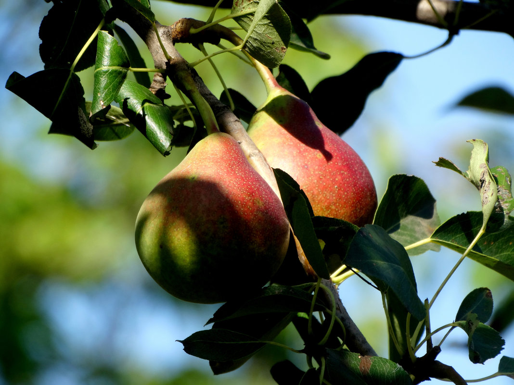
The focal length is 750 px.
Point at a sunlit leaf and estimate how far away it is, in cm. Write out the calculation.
Location: (385, 266)
Endpoints: (357, 232), (424, 315)
Size in pixels = sqrt((424 - 357)^2 + (315 - 232)^2) = 107 px
True size ≈ 4.2 cm
Depth = focal length * true size / size in pixels = 750 * 4.2 / 107 = 29.4 cm
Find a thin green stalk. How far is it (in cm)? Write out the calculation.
Location: (77, 61)
Endpoints: (50, 115), (101, 19)
Size in pixels = sqrt((101 - 50)^2 + (115 - 19)^2) = 109 px
True size ≈ 5.6 cm
Depth = focal length * true size / size in pixels = 750 * 5.6 / 109 = 38.5 cm
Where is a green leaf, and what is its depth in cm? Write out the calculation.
Location: (271, 303)
Endpoints: (208, 321), (320, 299)
Size in pixels = sqrt((320 - 208)^2 + (321 - 299)^2) = 114 px
True size ≈ 4.9 cm
Depth = focal length * true size / size in pixels = 750 * 4.9 / 114 = 32.2 cm
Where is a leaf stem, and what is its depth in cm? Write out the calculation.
Location: (458, 264)
Endpoints: (429, 307), (485, 224)
Size in pixels = sqrt((485 - 429)^2 + (307 - 224)^2) = 100 px
True size ≈ 4.7 cm
Depth = focal length * true size / size in pixels = 750 * 4.7 / 100 = 35.2 cm
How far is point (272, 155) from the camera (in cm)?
38.4
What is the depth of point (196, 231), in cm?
32.1
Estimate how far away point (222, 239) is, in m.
0.320
